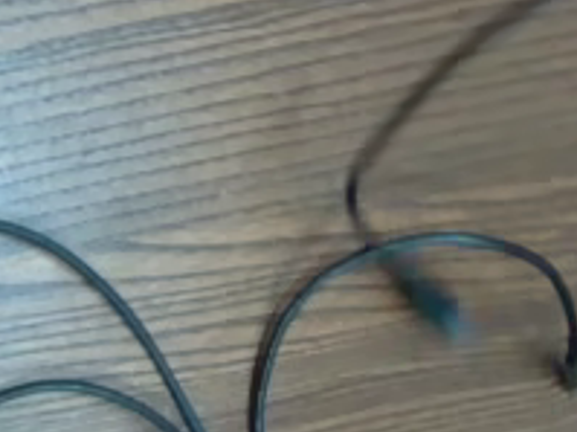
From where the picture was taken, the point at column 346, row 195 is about 41.6 cm away.
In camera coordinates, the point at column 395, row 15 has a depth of 43.8 cm.
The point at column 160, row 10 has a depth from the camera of 37.8 cm.
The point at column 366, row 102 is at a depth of 42.5 cm.
